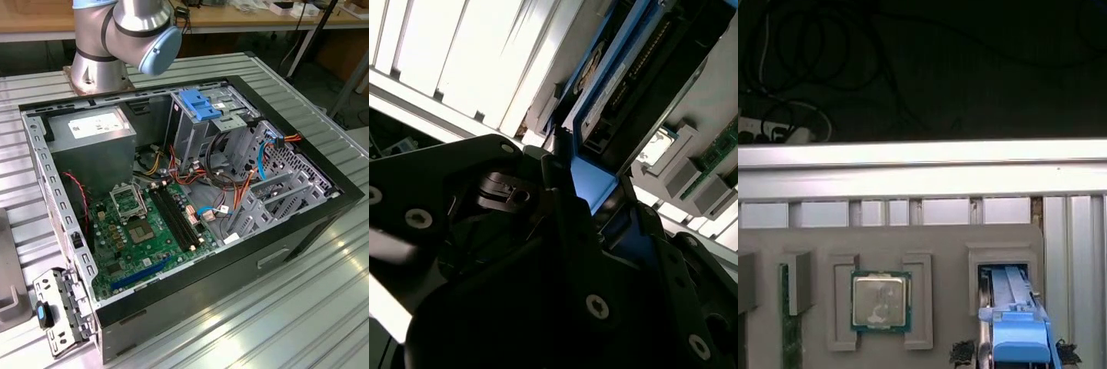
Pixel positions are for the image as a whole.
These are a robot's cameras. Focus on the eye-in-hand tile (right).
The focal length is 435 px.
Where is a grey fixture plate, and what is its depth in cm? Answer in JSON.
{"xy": [942, 250], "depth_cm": 27.3}
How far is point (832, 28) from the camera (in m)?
1.085
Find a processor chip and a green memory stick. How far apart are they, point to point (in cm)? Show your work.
Processor chip: at (879, 302), depth ≈ 26.1 cm
Green memory stick: at (792, 360), depth ≈ 25.9 cm
Offset across the image ≈ 6.3 cm
Depth offset = 26.1 - 25.9 = 0.2 cm
Distance = √(offset across the image² + depth offset²) = √(6.3² + 0.2²) = 6.3 cm
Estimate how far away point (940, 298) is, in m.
0.273
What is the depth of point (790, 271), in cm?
25.0
